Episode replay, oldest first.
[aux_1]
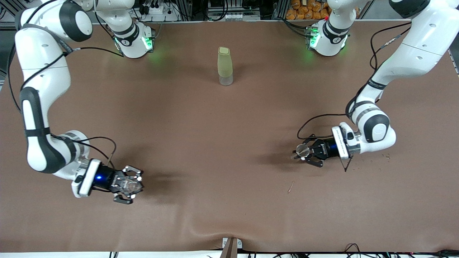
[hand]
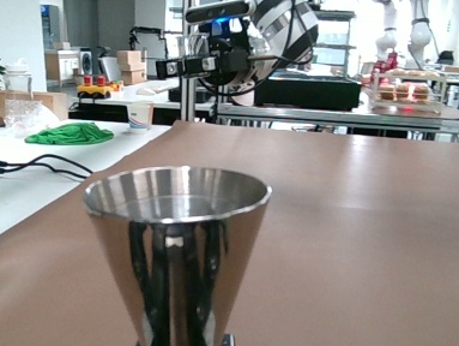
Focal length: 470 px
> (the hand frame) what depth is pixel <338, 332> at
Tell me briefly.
The depth is 17.6 in.
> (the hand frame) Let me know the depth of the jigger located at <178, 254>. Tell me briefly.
The jigger located at <178, 254> sits about 3.9 in away.
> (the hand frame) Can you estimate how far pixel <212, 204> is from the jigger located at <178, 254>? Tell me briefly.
approx 1.4 in
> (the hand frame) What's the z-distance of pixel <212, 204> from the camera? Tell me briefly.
The camera is 5.2 in from pixel <212, 204>.
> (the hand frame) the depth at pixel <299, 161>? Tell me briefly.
Roughly 45.2 in.
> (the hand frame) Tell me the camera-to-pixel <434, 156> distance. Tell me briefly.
Depth: 49.9 in.
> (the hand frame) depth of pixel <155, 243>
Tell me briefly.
About 3.8 in.
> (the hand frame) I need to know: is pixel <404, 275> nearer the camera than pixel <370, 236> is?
yes
